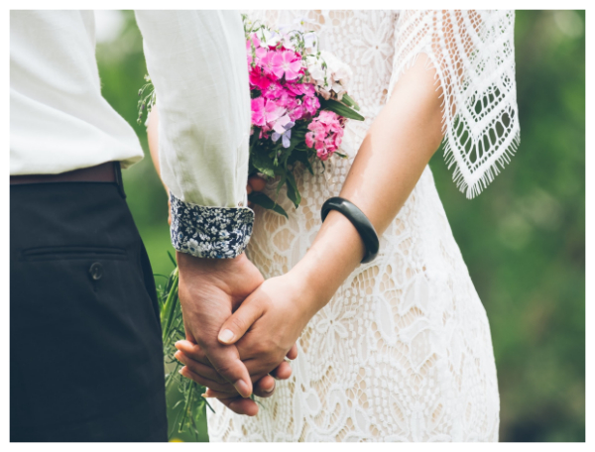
If you stretched a string from the bouquet located at (275,150) straight to the shirt sleeve located at (201,125), how long would it be (feet)?
=> 0.8 ft
The floral patterned cuff located at (210,229) vs the bouquet located at (275,150): is the first one farther from the camera? (Y/N)
=> N
ok so the black bracelet located at (356,223) and the black trousers located at (81,319), which one is further away from the camera in this shot
=> The black bracelet
Is the shirt sleeve located at (201,125) more in the foreground than the lace sleeve located at (468,85)? (Y/N)
=> Y
I'd like the distance from the camera to the surface at (428,372). [feet]
=> 4.1 ft
